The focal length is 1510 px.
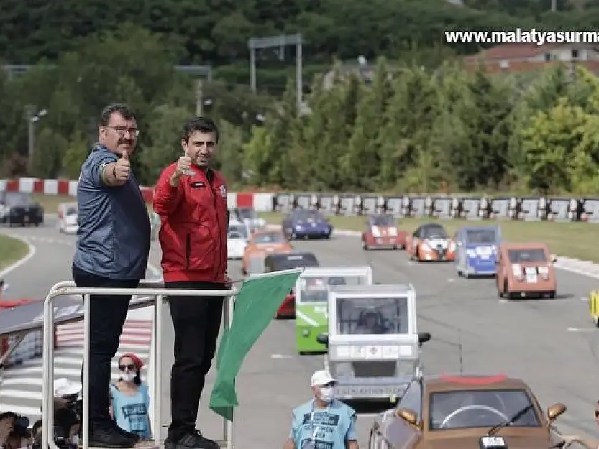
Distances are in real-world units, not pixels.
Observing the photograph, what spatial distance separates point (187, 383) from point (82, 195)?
1146 millimetres

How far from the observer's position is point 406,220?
257 ft

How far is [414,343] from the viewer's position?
81.3 feet

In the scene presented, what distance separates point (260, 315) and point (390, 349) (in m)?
17.7

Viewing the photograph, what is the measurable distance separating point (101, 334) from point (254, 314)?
2.94ft

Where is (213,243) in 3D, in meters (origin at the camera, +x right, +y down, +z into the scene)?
(-0.44, 0.10, 7.71)

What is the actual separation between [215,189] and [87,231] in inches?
27.4

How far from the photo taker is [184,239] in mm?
7697

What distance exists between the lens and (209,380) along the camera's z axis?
2416cm

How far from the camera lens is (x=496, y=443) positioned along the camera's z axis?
13856mm

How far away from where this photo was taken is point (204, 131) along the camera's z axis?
770 centimetres

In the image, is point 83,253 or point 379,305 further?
point 379,305

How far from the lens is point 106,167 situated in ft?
24.2

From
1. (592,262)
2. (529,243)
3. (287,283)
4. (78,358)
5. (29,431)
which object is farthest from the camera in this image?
(592,262)

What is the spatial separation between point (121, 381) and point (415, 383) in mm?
5636

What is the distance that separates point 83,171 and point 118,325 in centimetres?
80

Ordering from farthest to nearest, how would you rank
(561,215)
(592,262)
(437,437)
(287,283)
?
(561,215) > (592,262) > (437,437) > (287,283)

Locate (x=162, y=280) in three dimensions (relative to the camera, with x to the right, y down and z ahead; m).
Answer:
(-0.76, 0.31, 8.30)

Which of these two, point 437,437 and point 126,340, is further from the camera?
point 126,340

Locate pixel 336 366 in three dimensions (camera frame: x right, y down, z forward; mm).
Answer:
(612, 2332, 24664)

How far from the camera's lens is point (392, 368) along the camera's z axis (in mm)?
24659

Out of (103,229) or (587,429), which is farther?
(587,429)

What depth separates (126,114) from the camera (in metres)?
7.76
